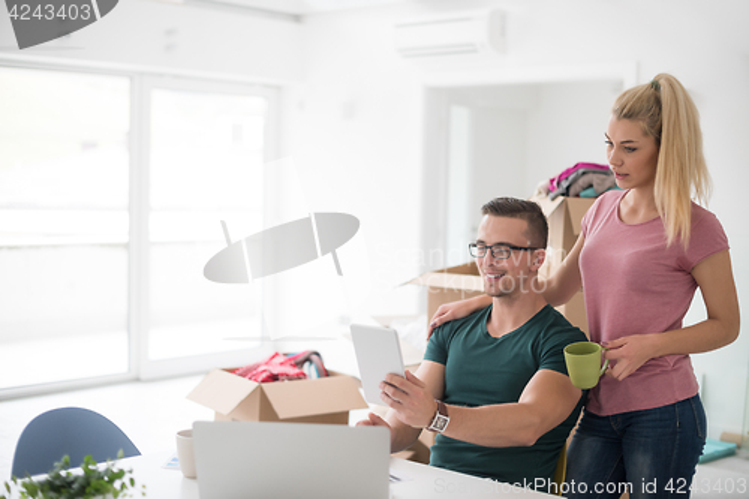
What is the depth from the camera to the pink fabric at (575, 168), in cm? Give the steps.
Opposite edges: (548, 183), (608, 166)
True size across the view ≈ 22.0 cm
Apparent size = √((608 − 548)² + (183 − 166)²) = 62 px
Focal length ≈ 730 px
Distance from the camera = focal length × true size ÷ apparent size = 730 × 22.0 ÷ 62 = 259.0 cm
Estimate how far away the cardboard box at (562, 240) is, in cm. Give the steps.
Opposite edges: (545, 195), (545, 277)
True size across the view ≈ 27.5 cm
Apparent size = 277 − 195 = 82 px
Distance from the camera = focal length × true size ÷ apparent size = 730 × 27.5 ÷ 82 = 244.8 cm
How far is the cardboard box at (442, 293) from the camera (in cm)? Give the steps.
Opposite edges: (426, 311), (481, 280)
True size across the view ≈ 21.9 cm
Apparent size = √((481 − 426)² + (311 − 280)²) = 63 px
Distance from the camera = focal length × true size ÷ apparent size = 730 × 21.9 ÷ 63 = 253.8 cm
